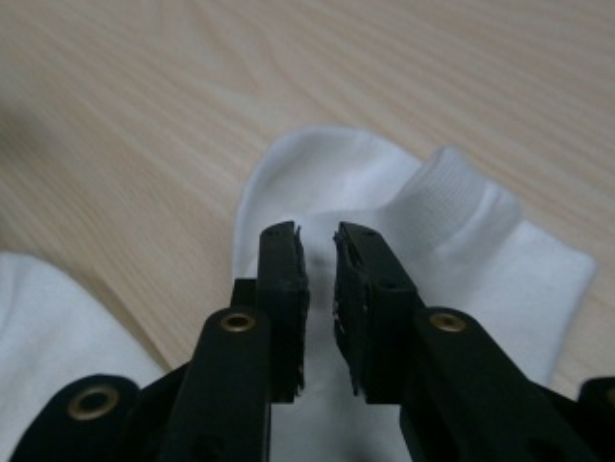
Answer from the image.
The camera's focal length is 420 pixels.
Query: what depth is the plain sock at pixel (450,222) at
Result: It's about 12.8 centimetres away.
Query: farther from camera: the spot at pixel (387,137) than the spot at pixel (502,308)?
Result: yep
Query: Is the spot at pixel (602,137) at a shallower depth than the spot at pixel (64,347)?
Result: nope
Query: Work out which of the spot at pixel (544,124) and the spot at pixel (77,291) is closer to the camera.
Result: It looks like the spot at pixel (77,291) is nearer.
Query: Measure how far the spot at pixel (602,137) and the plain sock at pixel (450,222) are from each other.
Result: They're about 8.1 centimetres apart.
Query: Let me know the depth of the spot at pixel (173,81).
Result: The spot at pixel (173,81) sits about 16.6 centimetres away.
